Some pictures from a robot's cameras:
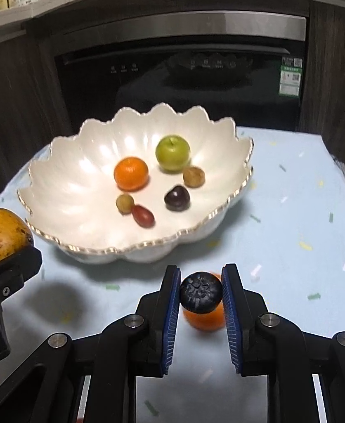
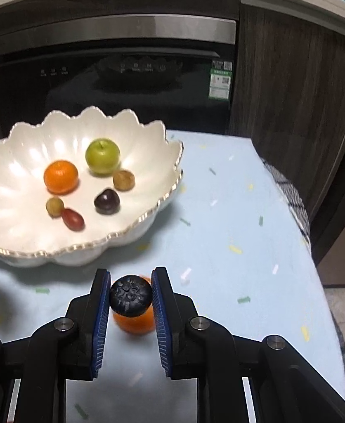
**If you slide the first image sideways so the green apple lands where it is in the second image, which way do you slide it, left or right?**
left

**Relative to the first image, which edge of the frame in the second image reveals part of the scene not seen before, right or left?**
right

